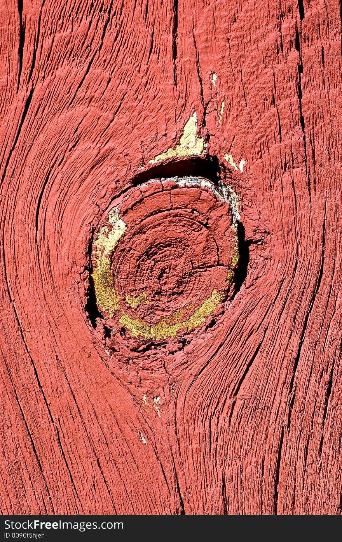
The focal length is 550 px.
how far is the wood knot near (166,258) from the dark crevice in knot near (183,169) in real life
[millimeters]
26
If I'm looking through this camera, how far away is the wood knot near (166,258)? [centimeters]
16.3
